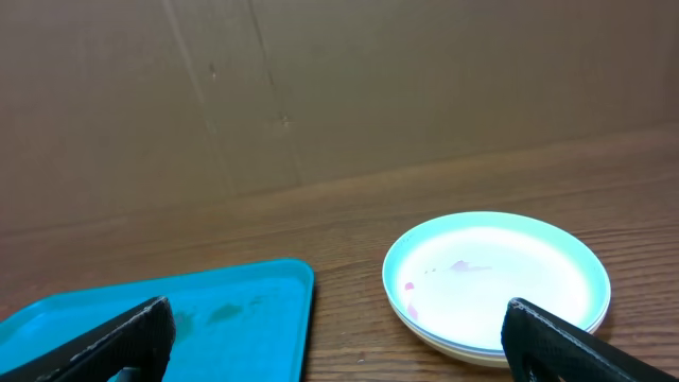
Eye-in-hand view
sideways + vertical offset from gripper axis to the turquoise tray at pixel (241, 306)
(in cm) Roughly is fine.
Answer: The gripper should go 11 cm left and 20 cm down.
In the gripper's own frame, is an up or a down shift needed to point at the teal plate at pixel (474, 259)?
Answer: For pointing at the teal plate at pixel (474, 259), the required vertical shift in gripper coordinates is down.
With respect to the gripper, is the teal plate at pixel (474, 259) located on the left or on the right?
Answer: Confirmed: right.
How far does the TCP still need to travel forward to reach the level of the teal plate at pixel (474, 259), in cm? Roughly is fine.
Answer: 22 cm in the pointing direction.
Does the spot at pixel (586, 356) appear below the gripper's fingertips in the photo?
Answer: Yes.
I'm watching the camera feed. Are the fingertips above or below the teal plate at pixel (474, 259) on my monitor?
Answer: In the frame, the fingertips are below the teal plate at pixel (474, 259).
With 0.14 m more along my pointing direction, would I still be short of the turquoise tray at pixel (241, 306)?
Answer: Yes
